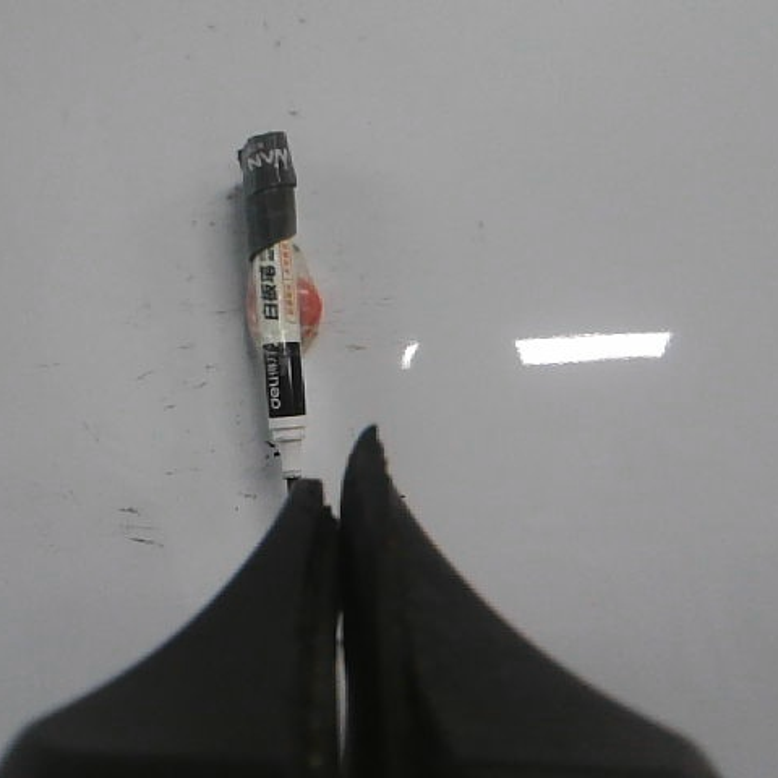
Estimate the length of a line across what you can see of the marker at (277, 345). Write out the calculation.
Actual size ~ 13.2 cm
Endpoints: (266, 134), (285, 480)
Size in the image = sqrt((285 - 266)**2 + (480 - 134)**2) = 347 px
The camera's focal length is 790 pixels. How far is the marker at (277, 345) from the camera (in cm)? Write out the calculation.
Distance from the camera = focal length * actual size / size in the image = 790 * 13.2 / 347 = 30.1 cm
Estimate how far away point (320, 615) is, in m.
0.093
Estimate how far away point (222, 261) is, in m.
0.317
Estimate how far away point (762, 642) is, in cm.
31.5
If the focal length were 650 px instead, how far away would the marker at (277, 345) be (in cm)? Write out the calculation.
Distance from the camera = focal length * actual size / size in the image = 650 * 13.2 / 347 = 24.7 cm
